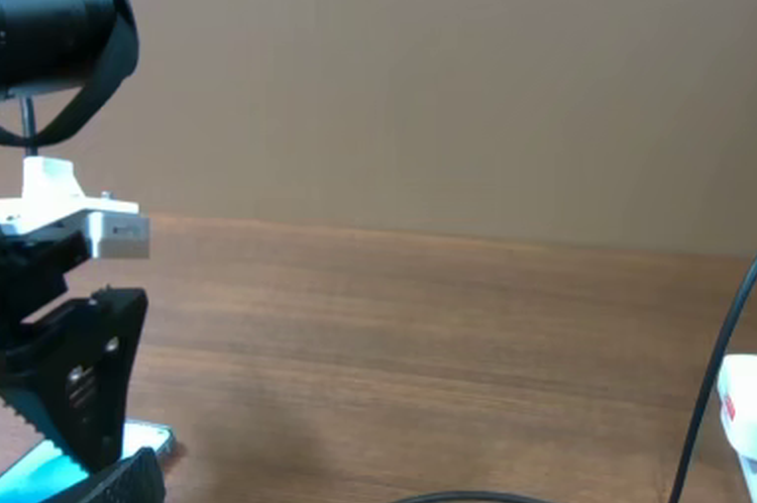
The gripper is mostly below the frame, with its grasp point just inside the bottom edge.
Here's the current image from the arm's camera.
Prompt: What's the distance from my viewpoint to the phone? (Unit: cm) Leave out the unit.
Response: 33.2

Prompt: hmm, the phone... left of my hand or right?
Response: left

